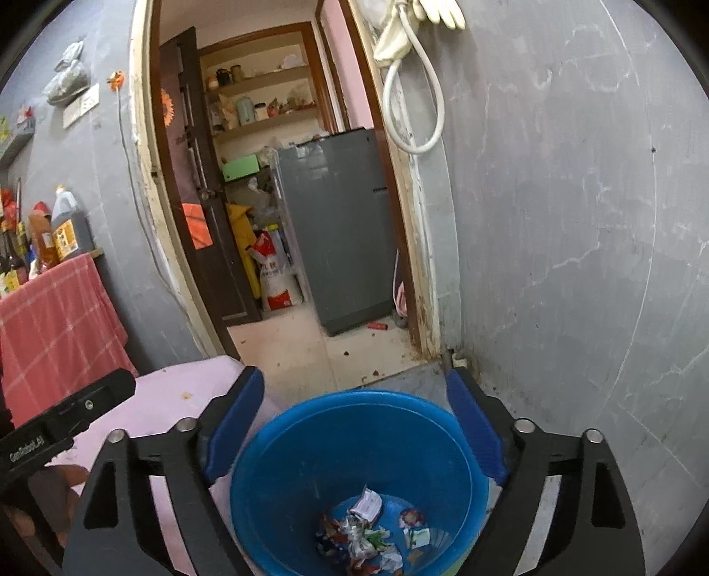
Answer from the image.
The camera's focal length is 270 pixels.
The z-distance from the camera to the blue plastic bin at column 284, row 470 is 11.9 inches.
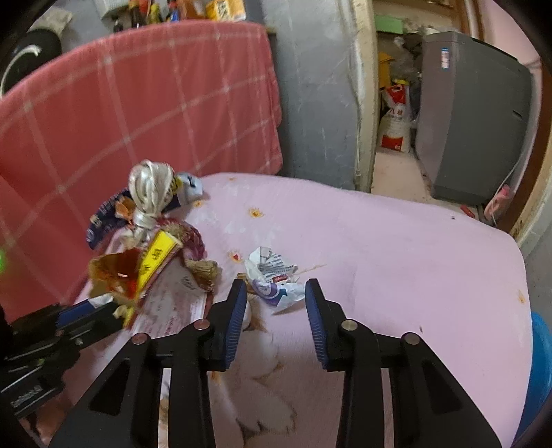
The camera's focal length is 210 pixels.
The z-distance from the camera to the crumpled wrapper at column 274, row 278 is 4.9 inches.
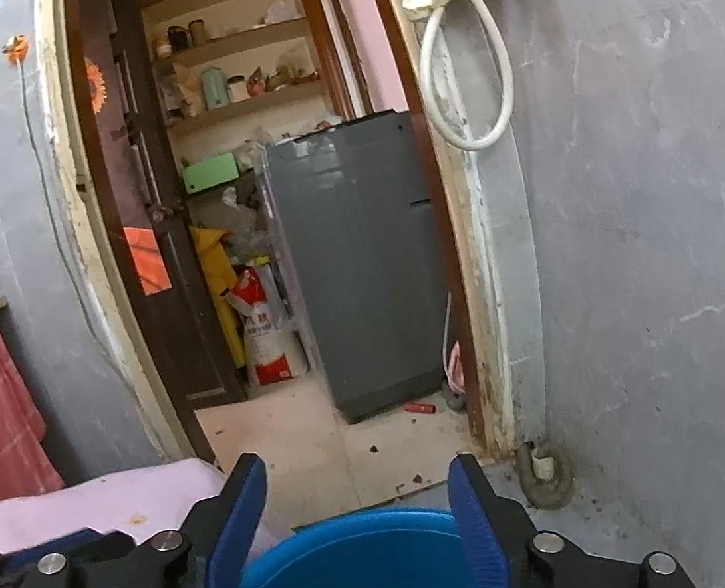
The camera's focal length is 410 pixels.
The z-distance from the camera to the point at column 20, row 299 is 23.8 inches.
